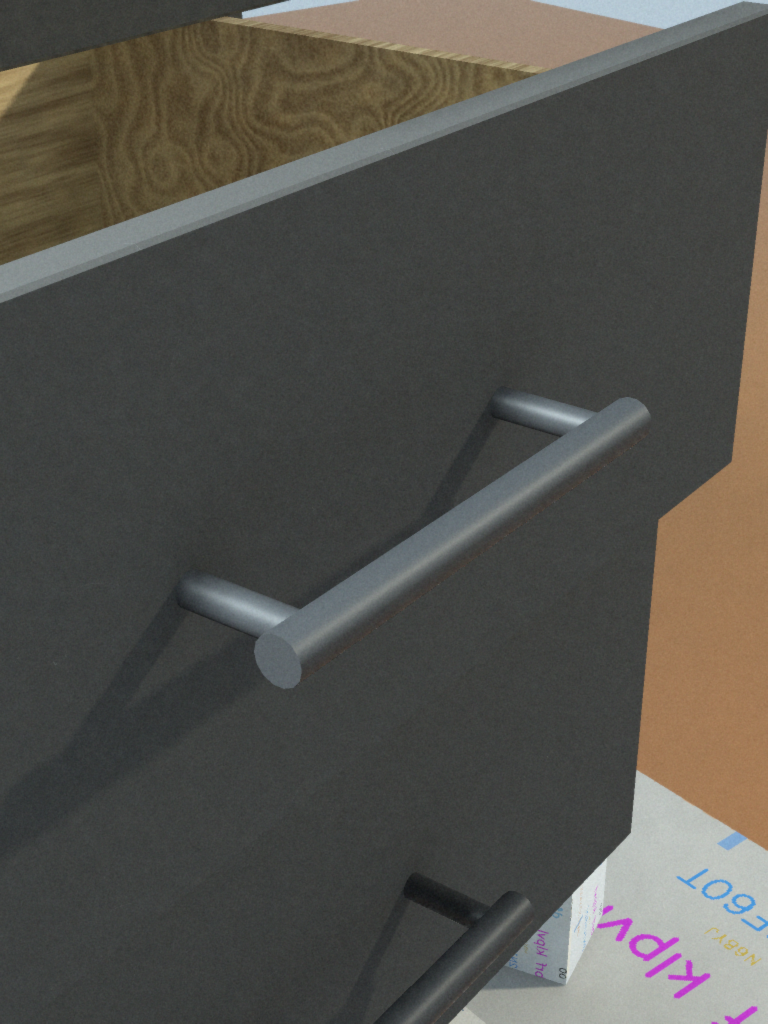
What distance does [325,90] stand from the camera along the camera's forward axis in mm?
566

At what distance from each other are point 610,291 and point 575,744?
7.14 inches

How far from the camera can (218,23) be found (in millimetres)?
582

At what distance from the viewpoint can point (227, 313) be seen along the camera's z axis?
311 mm

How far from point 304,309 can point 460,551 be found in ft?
0.186

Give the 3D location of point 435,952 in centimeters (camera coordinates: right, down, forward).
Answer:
(1.6, 13.4, 51.5)

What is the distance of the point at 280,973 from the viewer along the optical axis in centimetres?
44.2

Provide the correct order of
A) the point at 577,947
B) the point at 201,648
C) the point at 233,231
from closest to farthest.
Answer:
the point at 233,231 < the point at 201,648 < the point at 577,947

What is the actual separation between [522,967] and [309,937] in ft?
1.244

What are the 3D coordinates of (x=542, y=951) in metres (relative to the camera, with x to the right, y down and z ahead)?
(0.074, 0.206, 0.794)

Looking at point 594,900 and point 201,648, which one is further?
point 594,900

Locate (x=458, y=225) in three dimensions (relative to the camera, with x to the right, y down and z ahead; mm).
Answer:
(16, -62, 368)

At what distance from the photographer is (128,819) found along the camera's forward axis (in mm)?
330

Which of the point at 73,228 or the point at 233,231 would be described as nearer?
the point at 233,231

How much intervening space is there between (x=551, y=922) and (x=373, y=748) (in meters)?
0.367

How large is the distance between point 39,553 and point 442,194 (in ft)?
0.409

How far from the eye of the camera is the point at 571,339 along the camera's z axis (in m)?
0.425

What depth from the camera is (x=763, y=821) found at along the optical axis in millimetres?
1938

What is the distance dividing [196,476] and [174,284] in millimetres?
39

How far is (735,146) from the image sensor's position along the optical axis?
474 mm

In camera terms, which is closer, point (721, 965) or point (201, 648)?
point (201, 648)

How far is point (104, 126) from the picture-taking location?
634mm

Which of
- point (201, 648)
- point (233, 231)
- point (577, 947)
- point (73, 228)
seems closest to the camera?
point (233, 231)
